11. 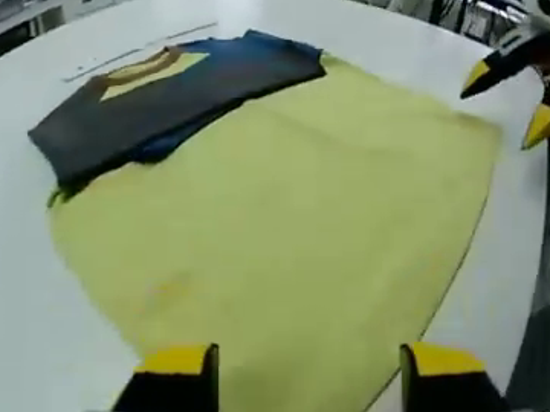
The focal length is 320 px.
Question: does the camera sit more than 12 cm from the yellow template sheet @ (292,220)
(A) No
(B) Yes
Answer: (B) Yes

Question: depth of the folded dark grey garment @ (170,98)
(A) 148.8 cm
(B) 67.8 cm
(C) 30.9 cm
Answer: (C) 30.9 cm

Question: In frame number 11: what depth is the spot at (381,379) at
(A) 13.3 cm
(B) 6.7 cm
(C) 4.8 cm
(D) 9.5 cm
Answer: (A) 13.3 cm

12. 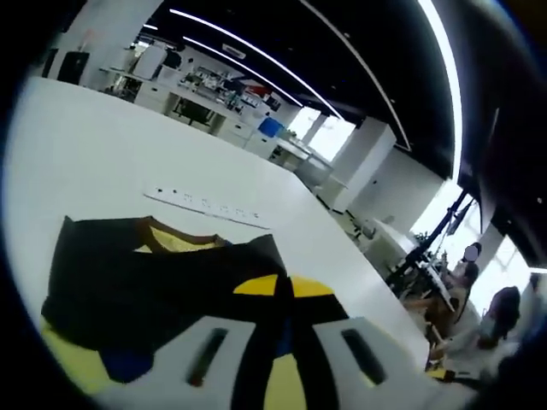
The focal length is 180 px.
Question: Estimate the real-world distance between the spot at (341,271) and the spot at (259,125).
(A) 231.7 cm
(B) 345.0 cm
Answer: (A) 231.7 cm

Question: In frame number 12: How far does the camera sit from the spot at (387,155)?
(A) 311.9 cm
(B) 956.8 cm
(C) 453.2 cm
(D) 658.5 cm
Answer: (C) 453.2 cm

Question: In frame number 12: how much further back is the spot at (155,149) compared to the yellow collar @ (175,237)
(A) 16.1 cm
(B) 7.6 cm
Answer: (A) 16.1 cm

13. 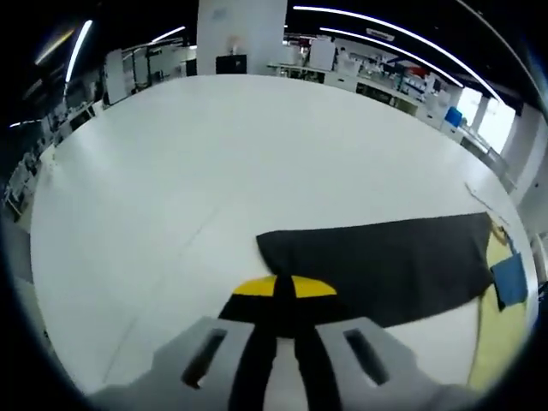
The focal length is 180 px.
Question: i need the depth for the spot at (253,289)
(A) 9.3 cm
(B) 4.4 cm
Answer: (A) 9.3 cm

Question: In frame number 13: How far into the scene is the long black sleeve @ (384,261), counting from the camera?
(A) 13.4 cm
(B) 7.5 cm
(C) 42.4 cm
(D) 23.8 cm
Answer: (A) 13.4 cm

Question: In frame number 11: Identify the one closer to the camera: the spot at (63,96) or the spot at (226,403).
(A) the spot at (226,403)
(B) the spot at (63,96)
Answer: (A) the spot at (226,403)

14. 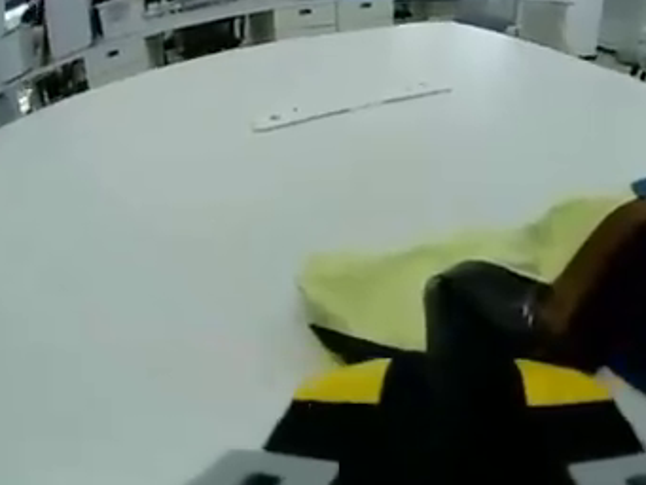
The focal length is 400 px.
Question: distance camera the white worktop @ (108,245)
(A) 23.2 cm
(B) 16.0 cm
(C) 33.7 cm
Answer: (C) 33.7 cm

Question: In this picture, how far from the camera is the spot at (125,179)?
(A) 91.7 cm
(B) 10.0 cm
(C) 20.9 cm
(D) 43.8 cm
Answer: (D) 43.8 cm

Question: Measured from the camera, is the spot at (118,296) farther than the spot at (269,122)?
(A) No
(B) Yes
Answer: (A) No

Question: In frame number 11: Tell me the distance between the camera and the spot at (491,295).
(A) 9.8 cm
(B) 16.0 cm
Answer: (B) 16.0 cm

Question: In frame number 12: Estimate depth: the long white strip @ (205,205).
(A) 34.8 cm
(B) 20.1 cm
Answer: (A) 34.8 cm

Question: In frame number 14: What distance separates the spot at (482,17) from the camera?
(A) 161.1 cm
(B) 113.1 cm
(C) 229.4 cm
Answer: (C) 229.4 cm

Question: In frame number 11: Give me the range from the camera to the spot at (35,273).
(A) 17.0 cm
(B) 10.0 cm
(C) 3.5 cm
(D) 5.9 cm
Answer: (A) 17.0 cm

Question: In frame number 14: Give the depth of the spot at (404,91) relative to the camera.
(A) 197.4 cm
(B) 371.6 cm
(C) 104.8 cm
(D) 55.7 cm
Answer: (D) 55.7 cm

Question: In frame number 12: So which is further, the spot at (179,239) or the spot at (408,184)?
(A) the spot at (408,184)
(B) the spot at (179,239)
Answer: (A) the spot at (408,184)

